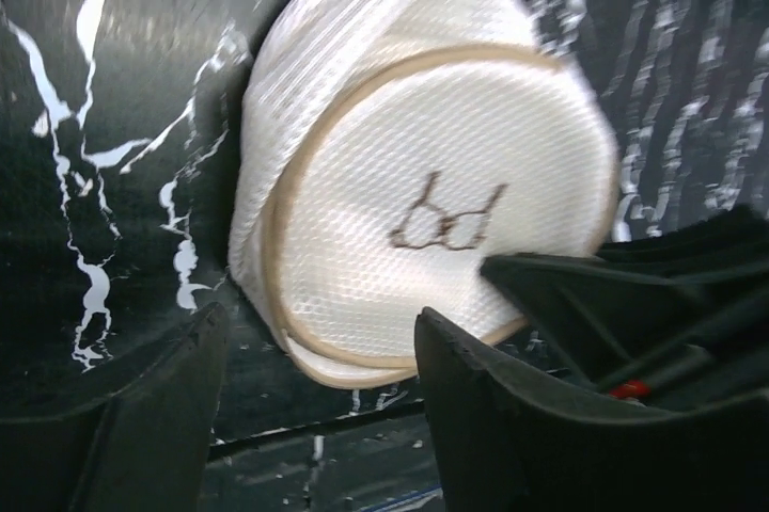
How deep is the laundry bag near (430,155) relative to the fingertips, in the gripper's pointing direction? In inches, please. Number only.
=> 2.5
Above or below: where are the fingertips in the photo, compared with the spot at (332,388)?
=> above
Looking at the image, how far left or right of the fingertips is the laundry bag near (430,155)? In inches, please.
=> 1.7 right
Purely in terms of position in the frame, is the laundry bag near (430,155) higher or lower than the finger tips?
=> higher
